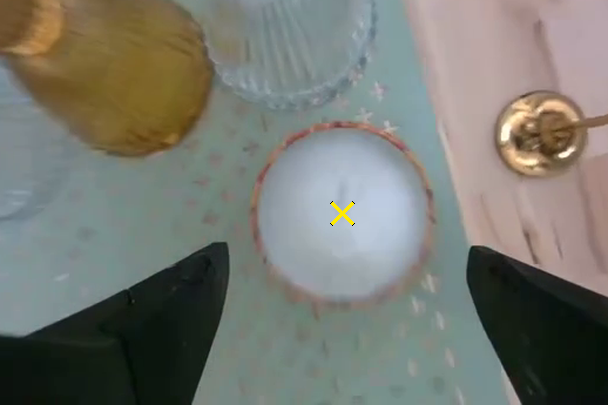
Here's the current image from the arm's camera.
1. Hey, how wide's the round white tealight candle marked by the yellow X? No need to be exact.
approximately 2 inches
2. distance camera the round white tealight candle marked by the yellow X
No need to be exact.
approximately 5 inches
